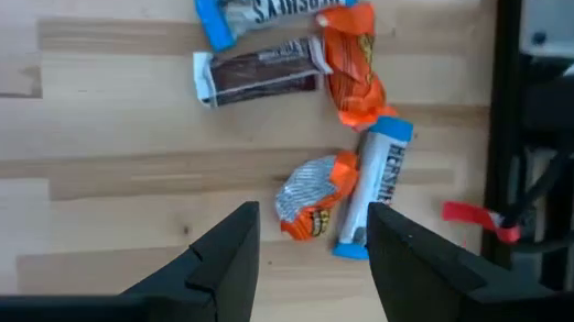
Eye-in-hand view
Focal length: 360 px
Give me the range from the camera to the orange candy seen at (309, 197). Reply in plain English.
I'd estimate 8.2 in.
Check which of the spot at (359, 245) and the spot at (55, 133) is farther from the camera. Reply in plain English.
Looks like the spot at (359, 245).
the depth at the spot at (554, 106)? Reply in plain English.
It's 7.9 in away.
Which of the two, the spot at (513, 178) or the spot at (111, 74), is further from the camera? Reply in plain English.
The spot at (513, 178) is further away.
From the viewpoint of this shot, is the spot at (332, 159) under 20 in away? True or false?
True.
